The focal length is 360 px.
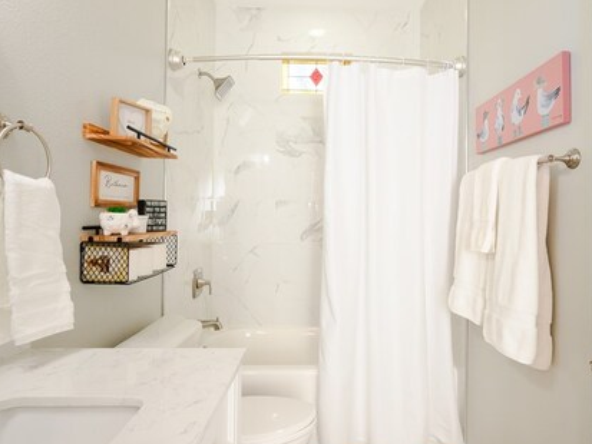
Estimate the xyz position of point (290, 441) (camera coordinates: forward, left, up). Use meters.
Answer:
(1.34, 0.01, -0.80)

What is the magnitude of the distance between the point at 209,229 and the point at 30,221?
152cm

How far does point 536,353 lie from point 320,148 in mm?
1726

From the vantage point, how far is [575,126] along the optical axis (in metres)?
0.96

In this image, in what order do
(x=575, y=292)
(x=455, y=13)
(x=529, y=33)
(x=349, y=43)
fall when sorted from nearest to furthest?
(x=575, y=292)
(x=529, y=33)
(x=455, y=13)
(x=349, y=43)

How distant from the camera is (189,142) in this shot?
196cm

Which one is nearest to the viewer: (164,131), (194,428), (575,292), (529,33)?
(194,428)

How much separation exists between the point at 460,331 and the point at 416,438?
1.73ft

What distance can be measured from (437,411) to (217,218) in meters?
1.69

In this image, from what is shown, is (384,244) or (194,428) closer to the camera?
(194,428)

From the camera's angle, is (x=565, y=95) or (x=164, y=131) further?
(x=164, y=131)

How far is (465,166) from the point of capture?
1.70m

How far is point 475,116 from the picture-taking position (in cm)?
160

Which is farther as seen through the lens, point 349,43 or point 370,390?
point 349,43

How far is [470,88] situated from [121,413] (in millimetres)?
1784

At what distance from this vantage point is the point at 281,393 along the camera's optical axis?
1.71m

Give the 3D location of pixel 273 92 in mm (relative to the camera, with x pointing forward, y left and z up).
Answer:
(2417, 141, 881)

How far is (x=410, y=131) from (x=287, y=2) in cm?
141

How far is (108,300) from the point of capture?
1297mm

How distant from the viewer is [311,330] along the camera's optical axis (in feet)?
7.84

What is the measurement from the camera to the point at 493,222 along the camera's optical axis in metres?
1.20

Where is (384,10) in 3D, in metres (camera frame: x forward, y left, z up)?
(2.36, -0.62, 1.44)

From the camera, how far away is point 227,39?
2441 mm
